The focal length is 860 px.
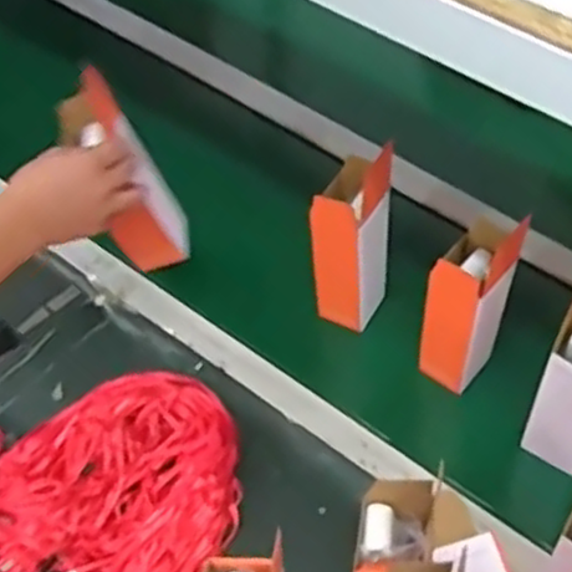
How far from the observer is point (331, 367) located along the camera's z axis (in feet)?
3.722

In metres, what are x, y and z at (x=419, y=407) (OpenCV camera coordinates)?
(0.164, 0.149, 1.040)

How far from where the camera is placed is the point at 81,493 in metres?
0.860

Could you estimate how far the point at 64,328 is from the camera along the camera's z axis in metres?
1.030

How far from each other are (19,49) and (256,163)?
0.495 m

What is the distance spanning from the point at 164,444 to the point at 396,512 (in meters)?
0.304

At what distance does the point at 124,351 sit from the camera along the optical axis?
0.998 meters

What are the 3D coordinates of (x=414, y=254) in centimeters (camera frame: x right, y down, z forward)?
(15.5, -3.8, 102.6)

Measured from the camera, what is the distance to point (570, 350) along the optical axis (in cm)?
76.5

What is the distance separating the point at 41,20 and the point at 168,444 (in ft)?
3.528

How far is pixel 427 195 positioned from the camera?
3.486 feet

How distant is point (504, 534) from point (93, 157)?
1.734ft

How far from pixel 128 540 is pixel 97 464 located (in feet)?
0.298

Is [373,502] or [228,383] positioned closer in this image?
[373,502]

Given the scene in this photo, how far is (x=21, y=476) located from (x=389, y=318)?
465 millimetres

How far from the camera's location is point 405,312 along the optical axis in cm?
106.3

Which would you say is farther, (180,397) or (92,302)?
(92,302)

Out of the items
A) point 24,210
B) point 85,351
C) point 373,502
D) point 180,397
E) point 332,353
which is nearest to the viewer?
point 373,502

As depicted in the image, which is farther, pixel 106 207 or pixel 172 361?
pixel 172 361

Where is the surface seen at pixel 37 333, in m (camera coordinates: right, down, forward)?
(-0.285, 0.057, 1.029)

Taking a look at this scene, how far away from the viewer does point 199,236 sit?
173.9cm

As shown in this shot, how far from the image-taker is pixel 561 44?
0.424m

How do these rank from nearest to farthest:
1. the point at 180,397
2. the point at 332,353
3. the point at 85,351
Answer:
the point at 180,397, the point at 85,351, the point at 332,353
